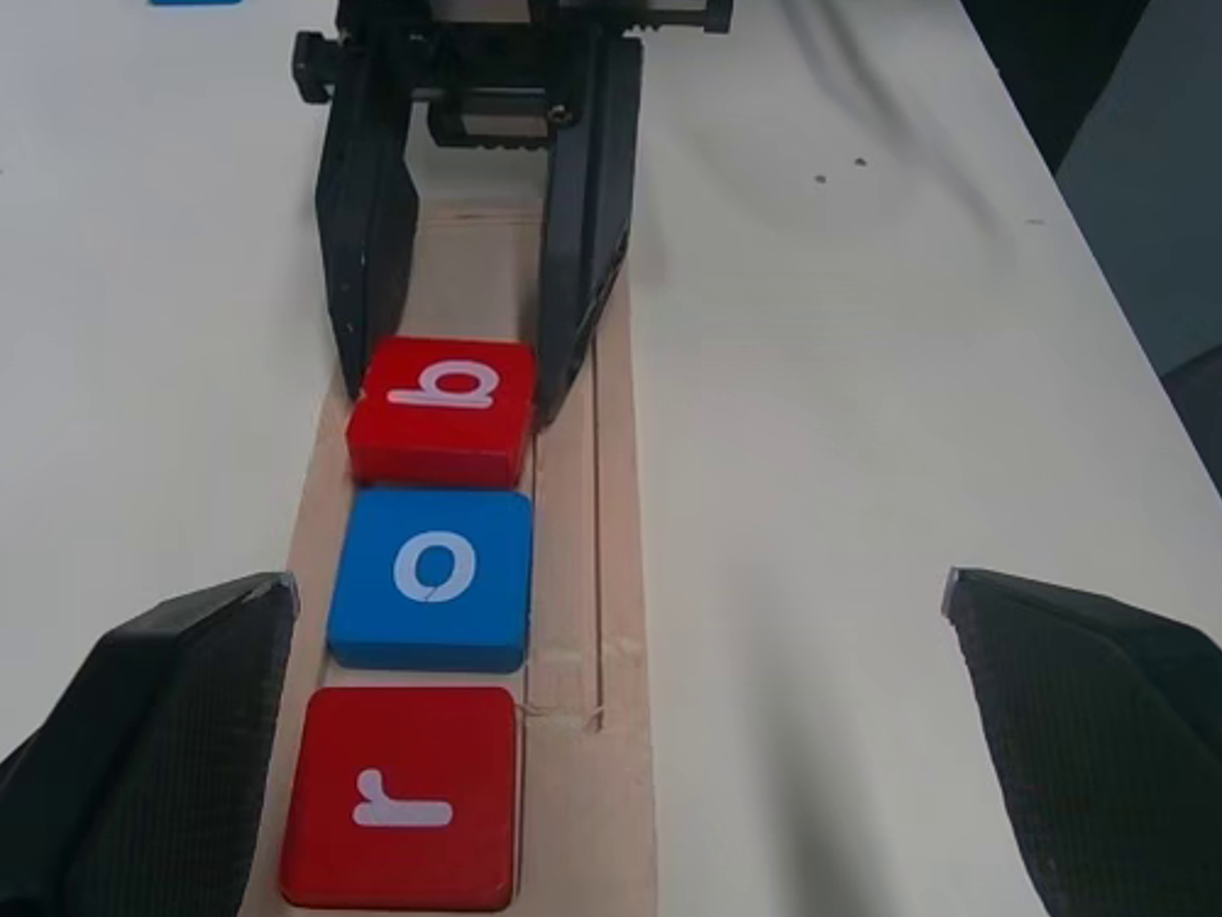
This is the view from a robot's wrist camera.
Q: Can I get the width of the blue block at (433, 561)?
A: 3.1 cm
